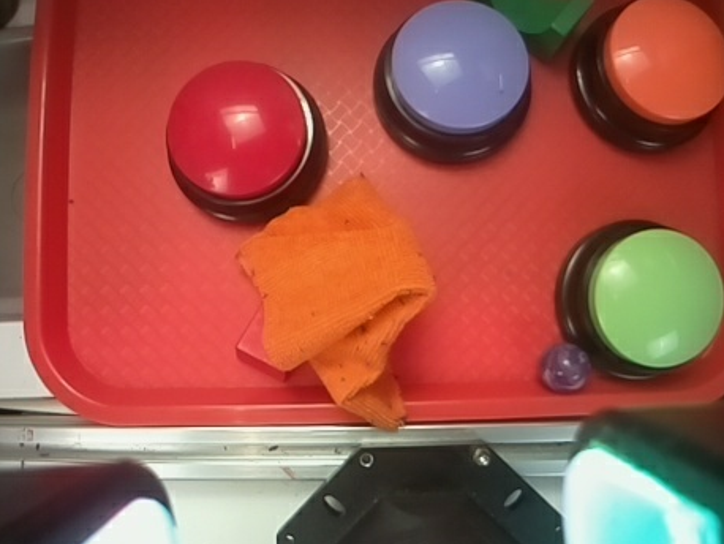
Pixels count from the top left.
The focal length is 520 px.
Input: How far away from the viewer does the surface at 666,362 sit in mm? Digits only.
Output: 251
Input: How far away from the viewer does the surface at 525,160 sit in mm? Digits only.
Output: 295
Input: How far away from the viewer does the surface at 169,188 sit in mm? Digits only.
Output: 295
Input: How far away from the viewer does the surface at 413,217 sit in mm? Digits only.
Output: 292
Input: How far away from the viewer does the surface at 495,73 sit in mm? Digits only.
Output: 263
Input: How far away from the viewer does the surface at 231,122 sit in mm? Digits only.
Output: 259
Input: How far away from the viewer does the surface at 7,117 sit in mm? Digits only.
Output: 309
